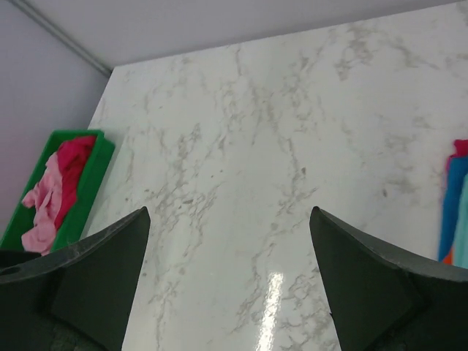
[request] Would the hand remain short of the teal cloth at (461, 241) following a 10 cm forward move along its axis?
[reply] No
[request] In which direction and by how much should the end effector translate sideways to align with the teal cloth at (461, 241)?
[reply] Around 0.245 m right.
